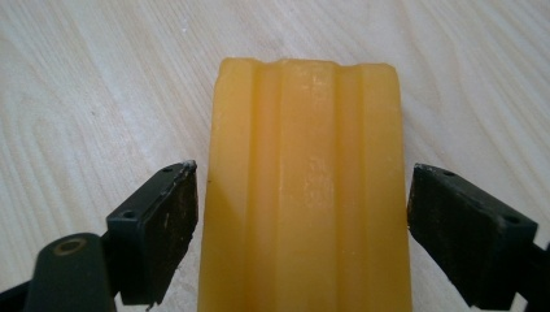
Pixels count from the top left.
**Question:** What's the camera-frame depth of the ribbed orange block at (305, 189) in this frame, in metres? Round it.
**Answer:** 0.10 m

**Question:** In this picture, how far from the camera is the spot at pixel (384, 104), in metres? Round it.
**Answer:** 0.11 m

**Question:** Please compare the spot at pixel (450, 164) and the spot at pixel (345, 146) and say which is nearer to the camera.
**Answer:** the spot at pixel (345, 146)

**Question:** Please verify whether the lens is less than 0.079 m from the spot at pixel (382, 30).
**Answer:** no

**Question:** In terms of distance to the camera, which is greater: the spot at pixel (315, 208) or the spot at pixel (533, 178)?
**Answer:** the spot at pixel (533, 178)

